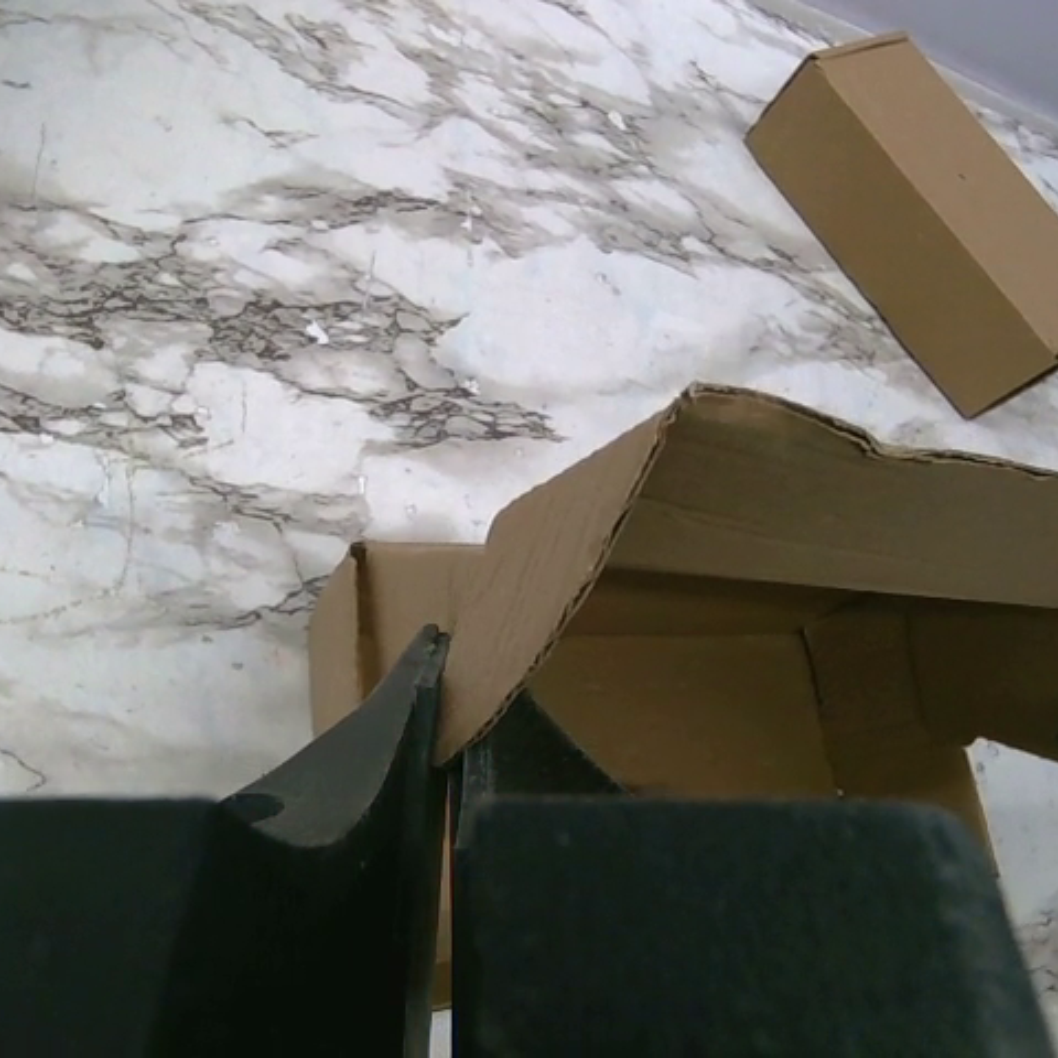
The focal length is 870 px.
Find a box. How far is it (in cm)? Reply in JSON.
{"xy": [931, 221], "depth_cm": 38.5}
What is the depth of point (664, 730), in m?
0.262
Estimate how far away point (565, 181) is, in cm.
36.8
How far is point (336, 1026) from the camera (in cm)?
5.5
